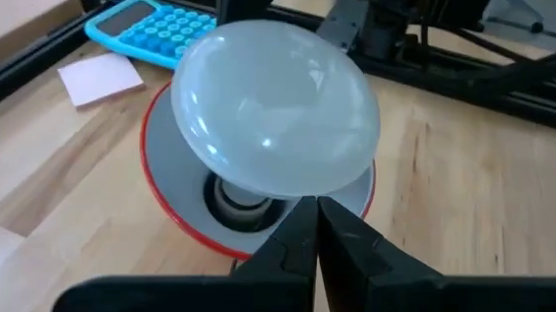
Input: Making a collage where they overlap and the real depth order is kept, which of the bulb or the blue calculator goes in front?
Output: the bulb
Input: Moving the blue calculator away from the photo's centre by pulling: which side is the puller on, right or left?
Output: left
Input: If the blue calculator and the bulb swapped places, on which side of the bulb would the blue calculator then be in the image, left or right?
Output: right
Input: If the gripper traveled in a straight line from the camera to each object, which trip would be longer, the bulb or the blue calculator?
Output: the blue calculator
